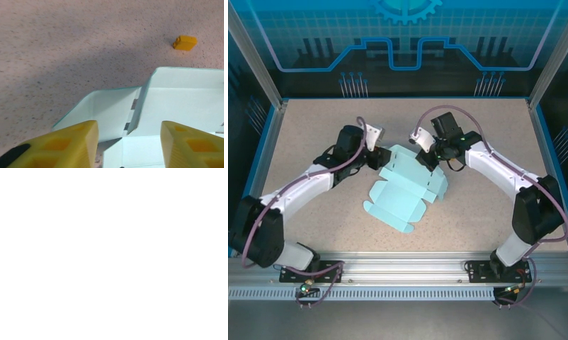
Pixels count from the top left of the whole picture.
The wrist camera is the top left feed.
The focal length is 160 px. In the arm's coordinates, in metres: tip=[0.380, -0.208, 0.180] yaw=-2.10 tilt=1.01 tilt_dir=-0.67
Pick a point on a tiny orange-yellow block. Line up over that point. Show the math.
Tiny orange-yellow block: at (184, 42)
Where the gripper would land: (108, 144)
Offset right in the image ≈ 0.149 m
Offset up in the image ≈ 0.202 m
Image right, in the arm's axes = (cos(yaw), sin(yaw)) = (cos(-2.10), sin(-2.10)) = (-0.505, -0.863)
Image up, in the arm's axes = (-sin(yaw), cos(yaw)) = (0.863, -0.505)
Move = offset right × image right + offset up × image up = 0.149 × (-0.505, -0.863) + 0.202 × (0.863, -0.505) = (0.099, -0.231) m
Goal = tip + move = (0.380, -0.208) + (0.099, -0.231) = (0.479, -0.439) m
Distance to move = √(0.099² + (-0.231)²) = 0.251 m
Lined up already (within 0.02 m)? 0.251 ≥ 0.02, so no
